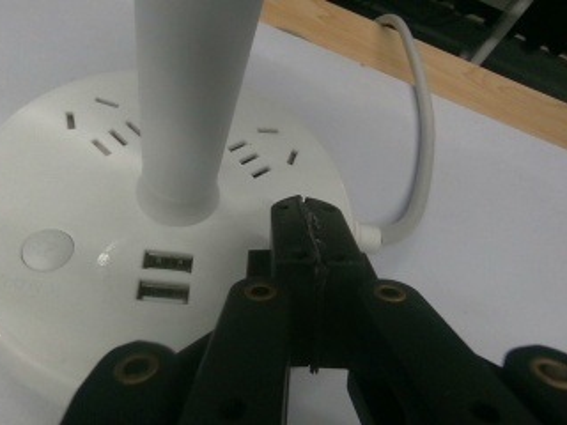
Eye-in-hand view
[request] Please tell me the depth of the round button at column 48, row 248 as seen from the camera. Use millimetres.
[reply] 99 mm
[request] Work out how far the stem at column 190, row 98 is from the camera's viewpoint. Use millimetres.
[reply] 77 mm
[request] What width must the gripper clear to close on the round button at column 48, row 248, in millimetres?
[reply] 12 mm
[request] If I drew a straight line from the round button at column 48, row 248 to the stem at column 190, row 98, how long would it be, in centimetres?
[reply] 5.6 cm
